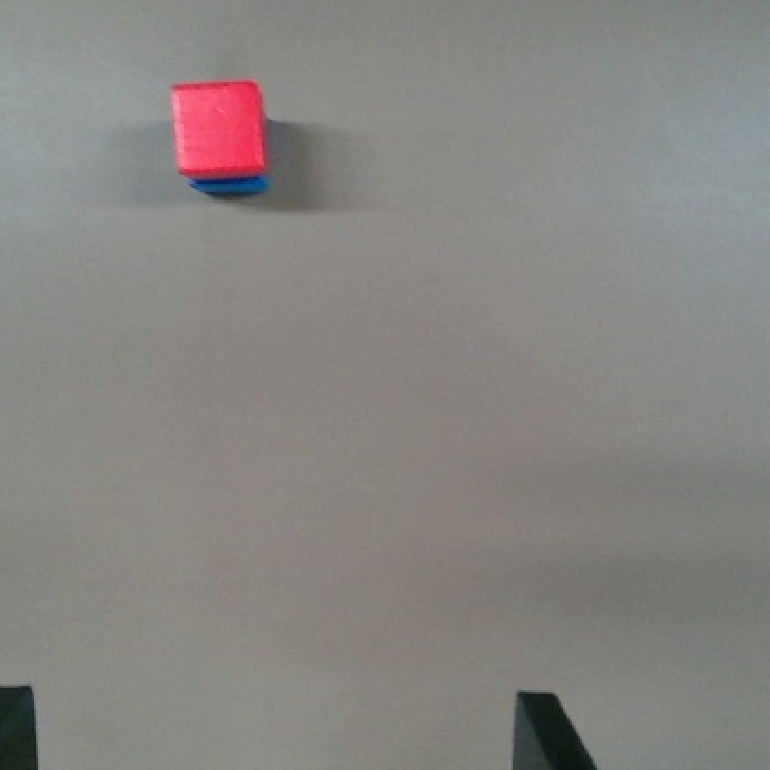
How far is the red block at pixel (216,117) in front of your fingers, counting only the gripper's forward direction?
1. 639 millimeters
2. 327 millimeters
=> 2.
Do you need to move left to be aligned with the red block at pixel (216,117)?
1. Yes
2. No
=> 1.
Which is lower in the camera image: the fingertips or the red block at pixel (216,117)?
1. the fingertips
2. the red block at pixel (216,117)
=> 1.
